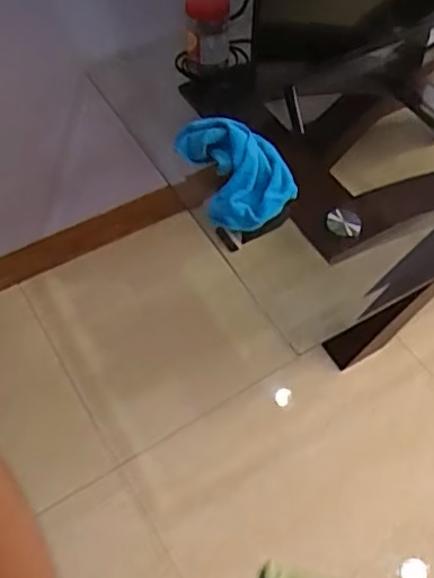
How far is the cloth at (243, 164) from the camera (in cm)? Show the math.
Opposite edges: (200, 118), (255, 231)
Physical size ≈ 18.8 cm
Size in pixels = √((255 - 200)² + (231 - 118)²) = 126 px
Focal length ≈ 670 px
Distance = focal length · physical size / size in pixels = 670 · 18.8 / 126 = 100.0 cm
